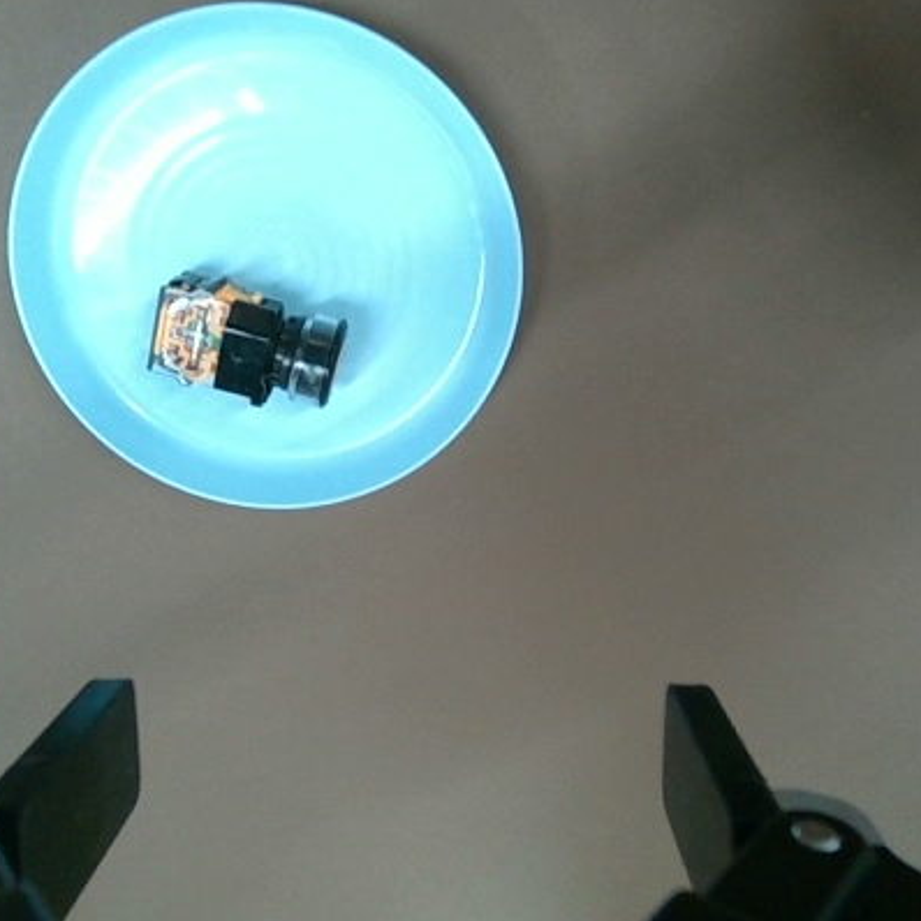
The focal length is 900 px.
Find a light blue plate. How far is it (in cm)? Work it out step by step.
Location: (267, 146)
Opposite edges: (10, 254), (521, 254)
Apparent size = 521 - 10 = 511 px
Actual size ≈ 18.4 cm
Depth = focal length * actual size / apparent size = 900 * 18.4 / 511 = 32.4 cm
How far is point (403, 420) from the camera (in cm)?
35.8
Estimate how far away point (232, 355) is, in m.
0.321
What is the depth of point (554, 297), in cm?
35.2
